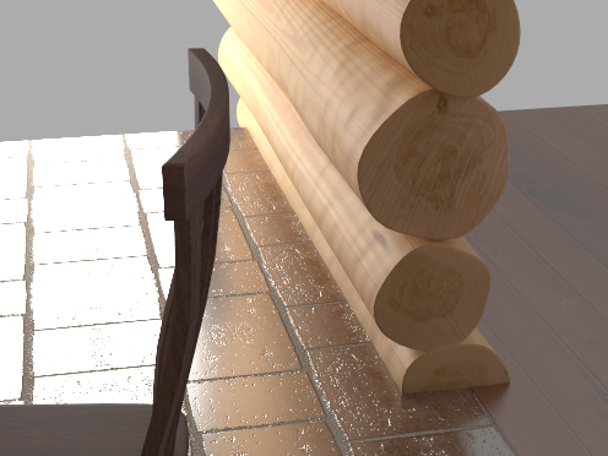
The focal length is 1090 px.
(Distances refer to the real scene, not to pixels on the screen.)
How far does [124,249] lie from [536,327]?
1535 mm

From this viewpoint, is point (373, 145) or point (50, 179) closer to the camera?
point (373, 145)

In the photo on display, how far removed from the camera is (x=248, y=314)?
11.6 ft

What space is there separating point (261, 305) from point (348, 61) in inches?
35.0

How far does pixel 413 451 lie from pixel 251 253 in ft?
4.50

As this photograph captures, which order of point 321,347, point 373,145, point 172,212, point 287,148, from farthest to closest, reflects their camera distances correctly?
point 287,148 > point 321,347 > point 373,145 > point 172,212

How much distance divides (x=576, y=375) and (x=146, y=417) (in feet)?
6.79

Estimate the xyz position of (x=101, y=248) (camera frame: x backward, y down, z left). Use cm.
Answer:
(-404, 8, 75)

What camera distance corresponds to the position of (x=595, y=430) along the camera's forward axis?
2.91 m

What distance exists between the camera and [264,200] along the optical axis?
177 inches

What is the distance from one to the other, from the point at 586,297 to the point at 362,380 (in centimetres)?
96

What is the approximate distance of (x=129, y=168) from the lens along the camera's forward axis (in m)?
4.86

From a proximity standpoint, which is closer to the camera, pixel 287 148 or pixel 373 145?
pixel 373 145

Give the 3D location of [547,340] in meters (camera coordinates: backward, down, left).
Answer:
(-3.39, 0.35, -0.76)

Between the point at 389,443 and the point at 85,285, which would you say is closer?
the point at 389,443

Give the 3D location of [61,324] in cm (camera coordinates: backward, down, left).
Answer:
(-347, 31, 78)

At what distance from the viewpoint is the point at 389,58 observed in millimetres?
3065

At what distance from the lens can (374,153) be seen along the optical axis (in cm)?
279

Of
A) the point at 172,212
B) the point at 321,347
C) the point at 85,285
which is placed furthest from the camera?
the point at 85,285

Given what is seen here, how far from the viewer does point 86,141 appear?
17.1 ft

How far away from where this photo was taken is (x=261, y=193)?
4.58 m

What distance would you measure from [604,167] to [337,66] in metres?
2.11

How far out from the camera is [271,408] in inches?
118
